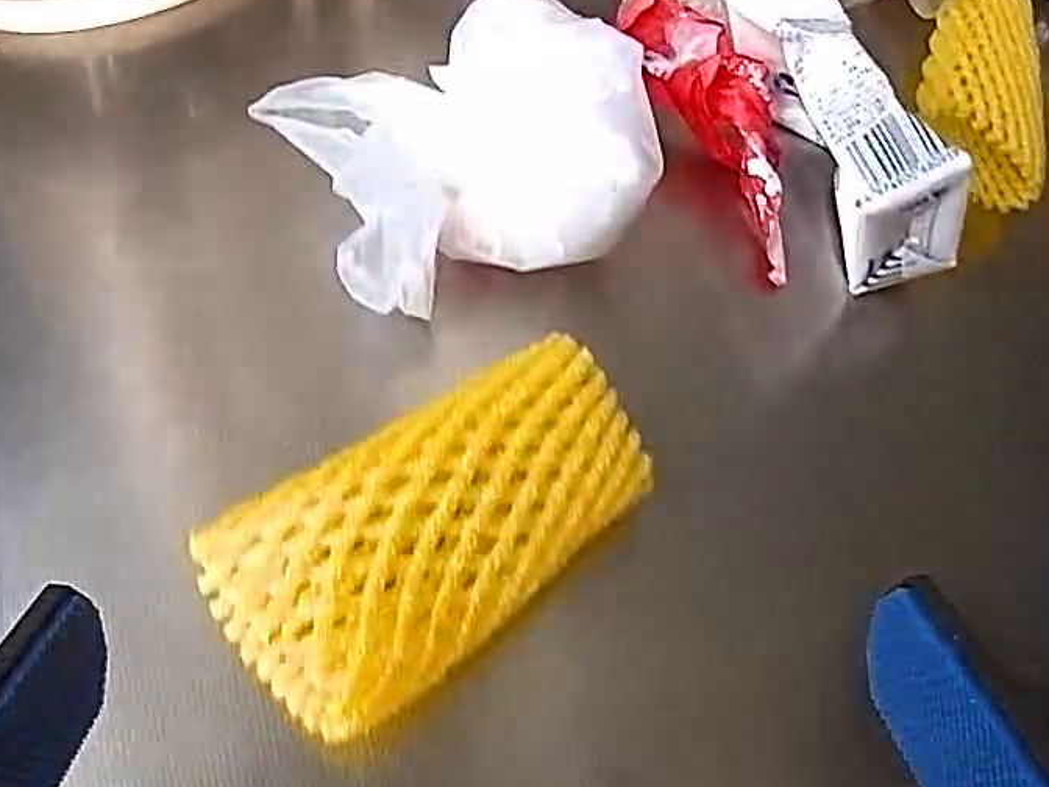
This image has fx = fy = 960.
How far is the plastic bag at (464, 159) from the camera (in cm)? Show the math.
Physical span ≈ 6.9 cm
Endpoints: (356, 210), (641, 76)
Apparent span = √((641 - 356)² + (210 - 76)²) = 315 px
Depth = focal length × physical span / apparent span = 960 × 6.9 / 315 = 21.0 cm
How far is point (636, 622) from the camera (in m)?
0.196
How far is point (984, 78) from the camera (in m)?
0.257
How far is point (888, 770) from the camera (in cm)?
17.9
